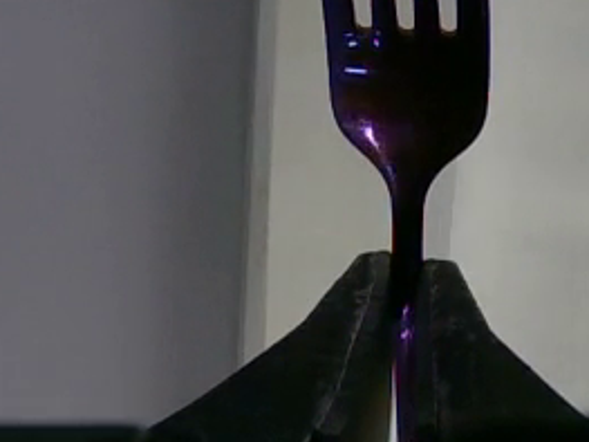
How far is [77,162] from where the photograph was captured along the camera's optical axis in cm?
28.6

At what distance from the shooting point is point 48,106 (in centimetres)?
27.2

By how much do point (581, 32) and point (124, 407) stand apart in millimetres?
201

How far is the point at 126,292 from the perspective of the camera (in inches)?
12.44

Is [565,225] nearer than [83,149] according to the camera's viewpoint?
Yes

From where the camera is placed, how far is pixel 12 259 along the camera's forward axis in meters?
0.270

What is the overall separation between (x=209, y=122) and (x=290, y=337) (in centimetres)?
22.3

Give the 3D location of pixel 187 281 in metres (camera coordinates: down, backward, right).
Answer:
(0.022, -0.336, -0.038)

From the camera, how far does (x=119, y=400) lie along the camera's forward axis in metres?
0.321

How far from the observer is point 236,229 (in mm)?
330

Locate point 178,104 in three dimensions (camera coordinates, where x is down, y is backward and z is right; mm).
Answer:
(-42, -320, -40)

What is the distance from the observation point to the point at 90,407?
0.311 meters

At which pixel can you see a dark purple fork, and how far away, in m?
(397,66), 0.132 m

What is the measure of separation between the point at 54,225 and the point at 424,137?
6.93 inches

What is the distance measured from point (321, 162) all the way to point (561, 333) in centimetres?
9.7

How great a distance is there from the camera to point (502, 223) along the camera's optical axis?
0.884 ft
